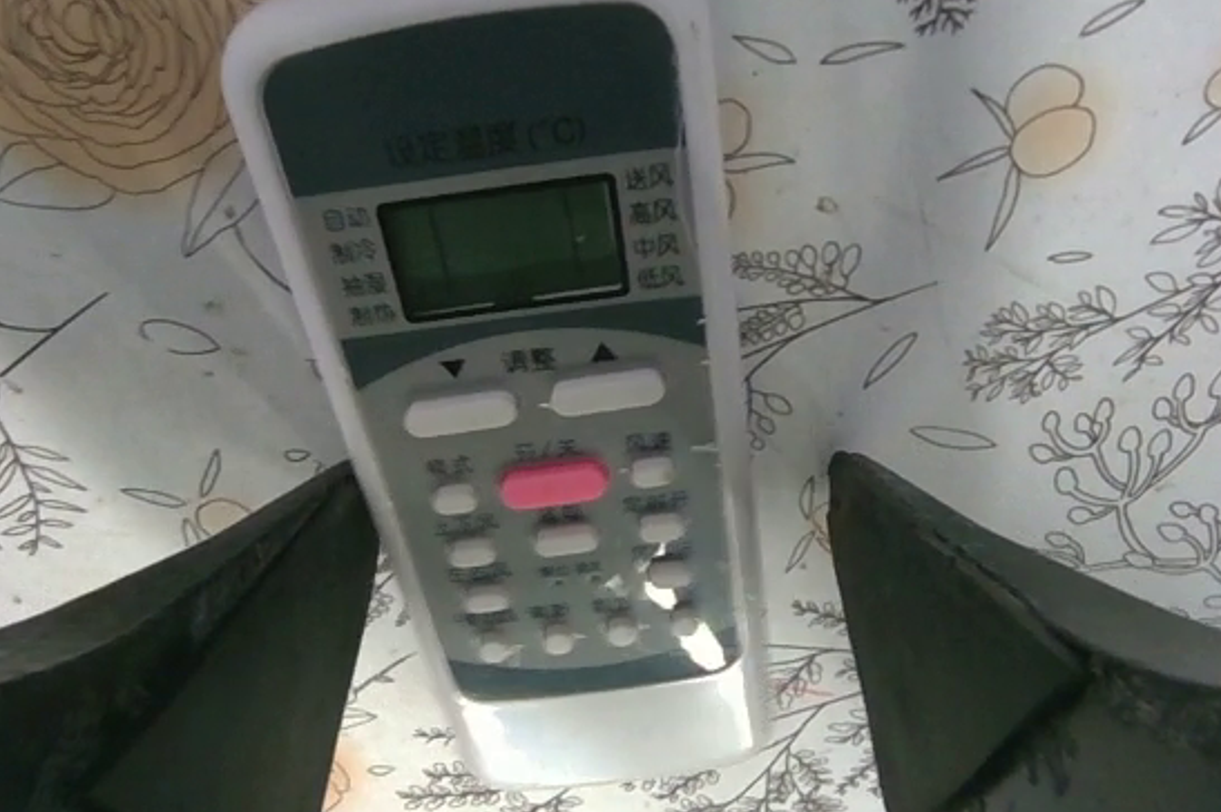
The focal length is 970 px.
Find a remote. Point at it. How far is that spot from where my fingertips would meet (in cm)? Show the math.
Where the fingertips would meet: at (602, 480), depth ≈ 14.9 cm
Remote: at (469, 94), depth ≈ 10.5 cm
Forward = object depth - fingertip depth = 10.5 - 14.9 = -4.4 cm
Right of the fingertips ≈ -1.4 cm
Down from the fingertips ≈ -4.7 cm
Total distance = √(forward² + right² + down²) = √((-4.4)² + (-1.4)² + (-4.7)²) = 6.6 cm
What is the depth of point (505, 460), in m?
0.130
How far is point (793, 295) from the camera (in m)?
0.136
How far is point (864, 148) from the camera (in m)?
0.126
